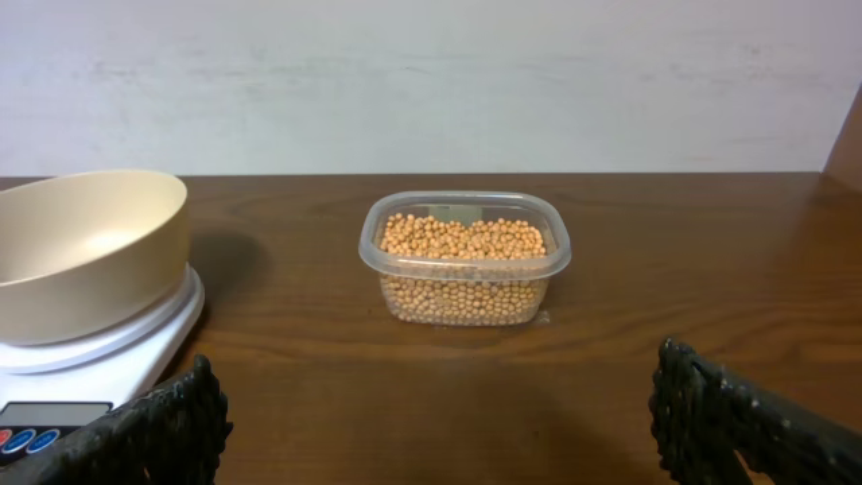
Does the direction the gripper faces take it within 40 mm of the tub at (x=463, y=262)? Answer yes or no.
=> No
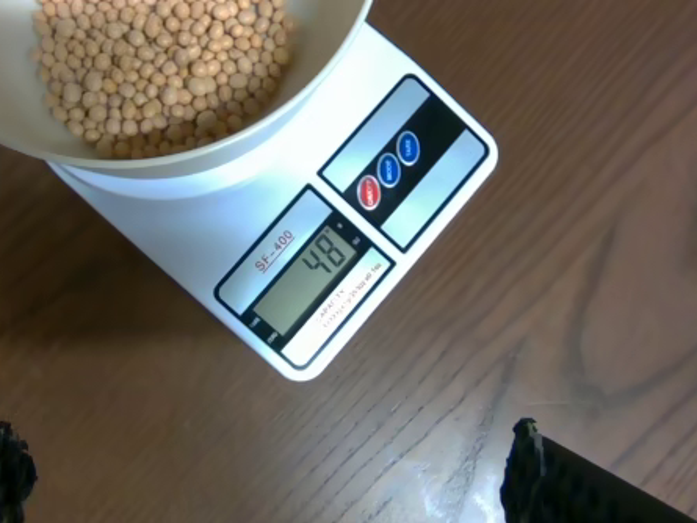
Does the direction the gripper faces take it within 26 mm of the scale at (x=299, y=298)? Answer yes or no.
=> No
